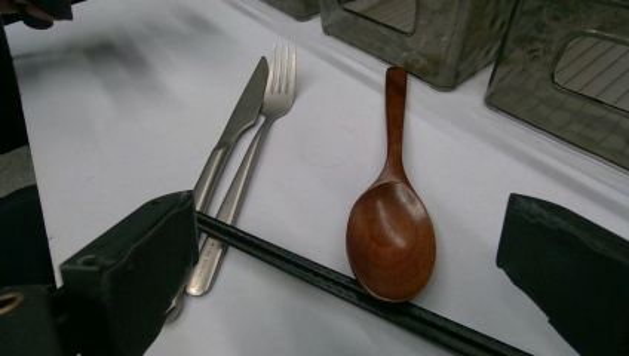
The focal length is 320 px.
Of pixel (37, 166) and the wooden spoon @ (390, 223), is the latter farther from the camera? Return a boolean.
false

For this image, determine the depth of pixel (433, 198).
17.3 cm

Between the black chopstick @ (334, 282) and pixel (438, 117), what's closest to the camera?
the black chopstick @ (334, 282)

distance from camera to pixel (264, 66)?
28.4 cm

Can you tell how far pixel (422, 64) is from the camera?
23.3 cm

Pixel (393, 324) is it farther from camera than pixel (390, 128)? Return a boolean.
false

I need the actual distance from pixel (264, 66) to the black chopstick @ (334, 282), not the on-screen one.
20.7 cm

